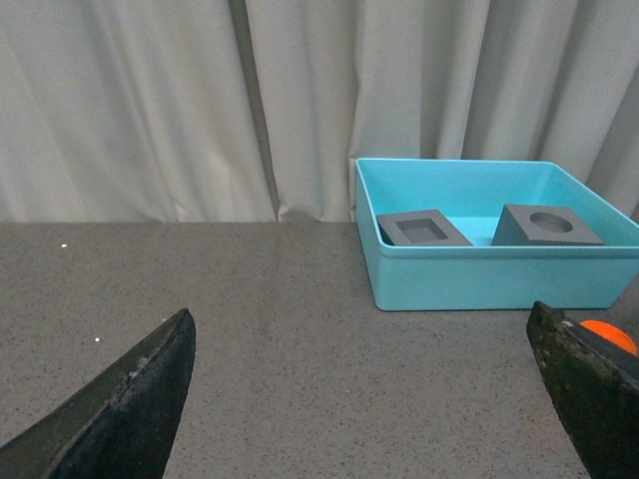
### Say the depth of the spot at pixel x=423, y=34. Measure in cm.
Maybe 51.4cm.

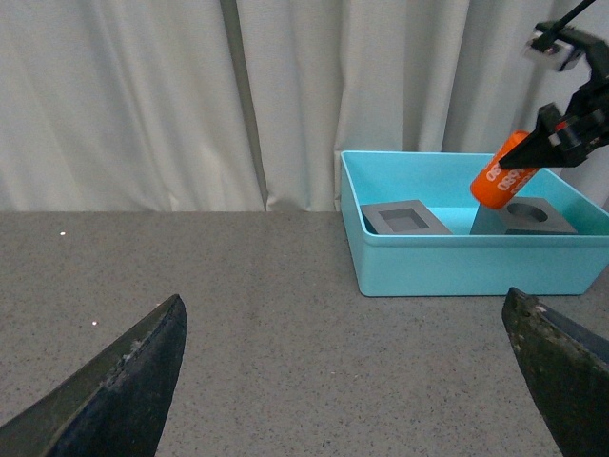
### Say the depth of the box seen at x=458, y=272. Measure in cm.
Maybe 45.8cm.

